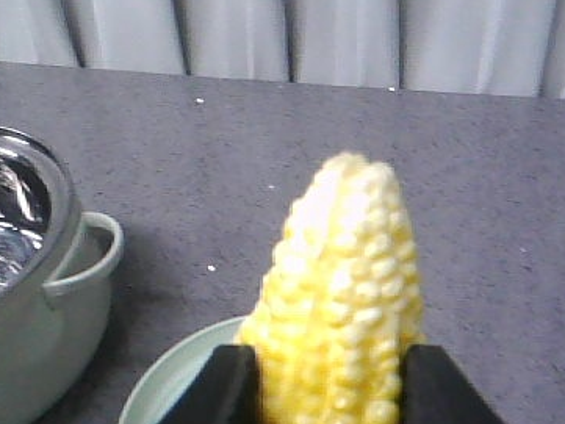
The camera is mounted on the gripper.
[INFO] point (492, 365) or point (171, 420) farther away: point (492, 365)
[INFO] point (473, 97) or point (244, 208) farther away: point (473, 97)
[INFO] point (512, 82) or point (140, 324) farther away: point (512, 82)
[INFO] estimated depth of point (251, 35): 85.6 centimeters
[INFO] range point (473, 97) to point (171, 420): 77.9 centimeters
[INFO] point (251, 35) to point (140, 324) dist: 38.0 centimeters
